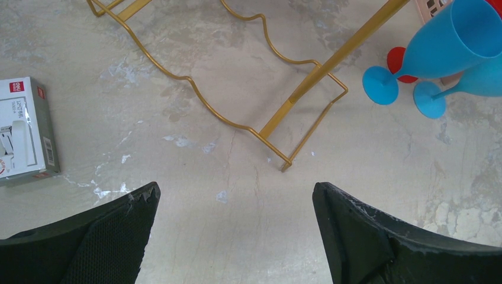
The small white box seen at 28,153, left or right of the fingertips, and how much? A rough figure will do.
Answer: Probably 0.23 meters to the left.
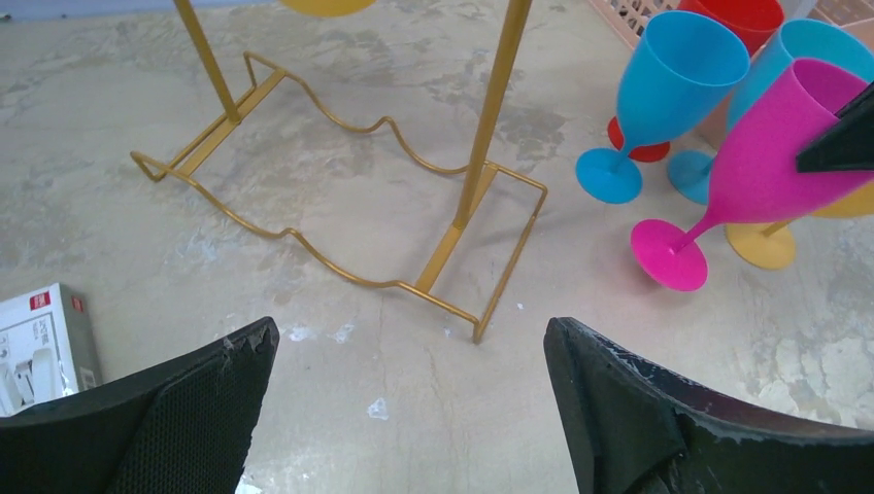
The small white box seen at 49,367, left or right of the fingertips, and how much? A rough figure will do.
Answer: Probably 0.27 meters to the left.
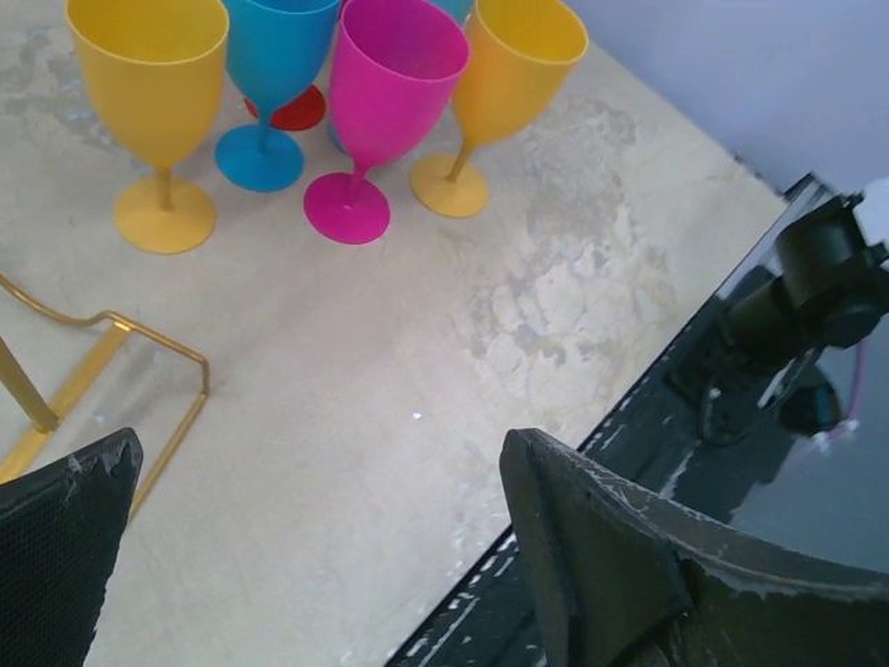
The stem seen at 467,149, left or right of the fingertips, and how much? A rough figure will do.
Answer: Probably 0.09 meters to the right.
